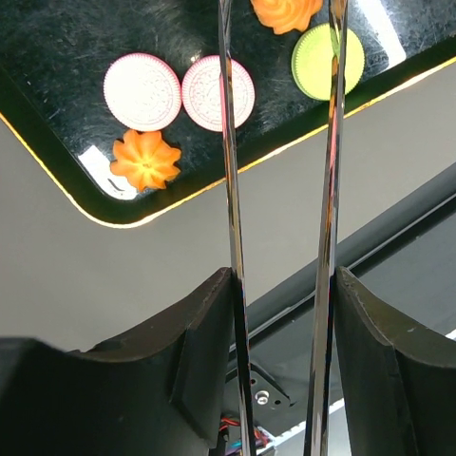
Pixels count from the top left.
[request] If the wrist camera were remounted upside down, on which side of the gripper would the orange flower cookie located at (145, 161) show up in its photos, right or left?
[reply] right
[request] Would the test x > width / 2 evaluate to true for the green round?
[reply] yes
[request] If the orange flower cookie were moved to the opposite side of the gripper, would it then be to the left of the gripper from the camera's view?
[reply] no
